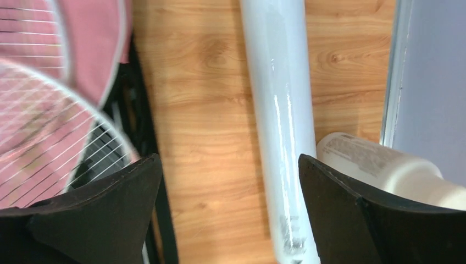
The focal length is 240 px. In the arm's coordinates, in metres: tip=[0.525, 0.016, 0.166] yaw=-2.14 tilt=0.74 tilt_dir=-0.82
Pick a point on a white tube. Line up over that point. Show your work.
White tube: pixel (274, 17)
Going straight down, the gripper lands at: (200, 127)
Gap right in the image ~ 0.064 m
Gap up in the image ~ 0.109 m
Image right, in the arm's axes = (cos(yaw), sin(yaw)) = (cos(-2.14), sin(-2.14)) = (-0.539, -0.842)
Image up, in the arm's axes = (-sin(yaw), cos(yaw)) = (0.842, -0.539)
Move = gap right * image right + gap up * image up = 0.064 * (-0.539, -0.842) + 0.109 * (0.842, -0.539) = (0.057, -0.113) m
Target = tip + move = (0.525, 0.016) + (0.057, -0.113) = (0.582, -0.097) m
Length of the move = sqrt(0.057**2 + (-0.113)**2) = 0.127 m
Lined up before the move (within 0.02 m)? 0.127 >= 0.02, so no
